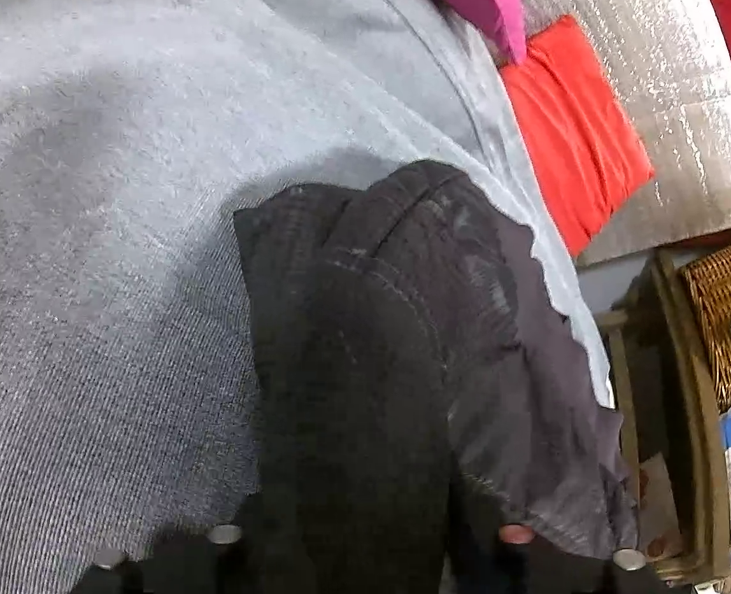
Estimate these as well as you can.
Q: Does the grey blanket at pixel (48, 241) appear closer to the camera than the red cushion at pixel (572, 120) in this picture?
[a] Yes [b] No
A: a
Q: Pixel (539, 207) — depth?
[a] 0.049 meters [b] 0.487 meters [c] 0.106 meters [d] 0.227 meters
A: b
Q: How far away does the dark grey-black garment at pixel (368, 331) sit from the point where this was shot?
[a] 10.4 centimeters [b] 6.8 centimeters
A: a
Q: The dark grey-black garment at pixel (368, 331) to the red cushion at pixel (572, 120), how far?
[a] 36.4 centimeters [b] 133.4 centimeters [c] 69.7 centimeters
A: c
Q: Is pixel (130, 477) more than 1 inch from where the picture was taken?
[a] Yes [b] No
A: a
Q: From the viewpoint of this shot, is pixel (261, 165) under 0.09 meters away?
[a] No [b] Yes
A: a
